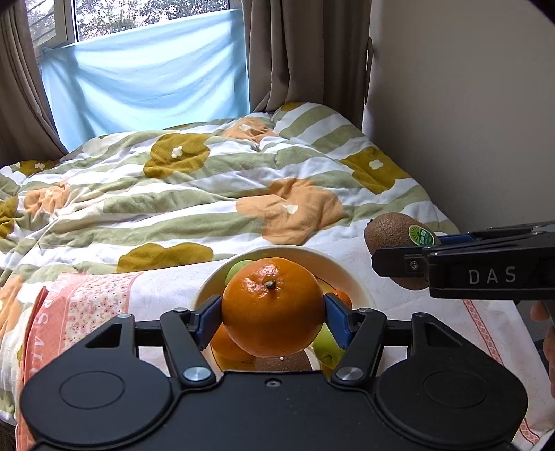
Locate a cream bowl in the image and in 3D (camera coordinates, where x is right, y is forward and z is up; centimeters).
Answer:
[348, 277], at (8.8, 29.3, -4.3)

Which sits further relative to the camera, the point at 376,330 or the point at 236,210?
the point at 236,210

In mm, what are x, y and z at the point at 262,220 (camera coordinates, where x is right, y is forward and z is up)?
(-30, 647, 51)

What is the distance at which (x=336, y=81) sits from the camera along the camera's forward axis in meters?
1.13

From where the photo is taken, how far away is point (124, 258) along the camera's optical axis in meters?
0.59

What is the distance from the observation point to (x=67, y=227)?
0.64 m

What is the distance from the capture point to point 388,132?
1.10m

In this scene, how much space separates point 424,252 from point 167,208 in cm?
71.7

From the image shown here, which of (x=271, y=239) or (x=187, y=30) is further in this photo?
(x=187, y=30)

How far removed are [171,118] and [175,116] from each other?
0.02m

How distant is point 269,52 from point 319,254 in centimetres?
104.4

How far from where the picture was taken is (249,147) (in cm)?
85.0

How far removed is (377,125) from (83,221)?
136.0 cm

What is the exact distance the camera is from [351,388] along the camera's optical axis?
0.186 ft

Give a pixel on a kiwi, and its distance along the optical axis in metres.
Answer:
(392, 232), 0.159 metres

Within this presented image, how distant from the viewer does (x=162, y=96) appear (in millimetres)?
1152

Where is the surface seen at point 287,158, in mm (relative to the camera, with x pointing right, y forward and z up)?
(44, 808, 268)

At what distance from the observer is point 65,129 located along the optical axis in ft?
3.47

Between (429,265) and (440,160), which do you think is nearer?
(429,265)
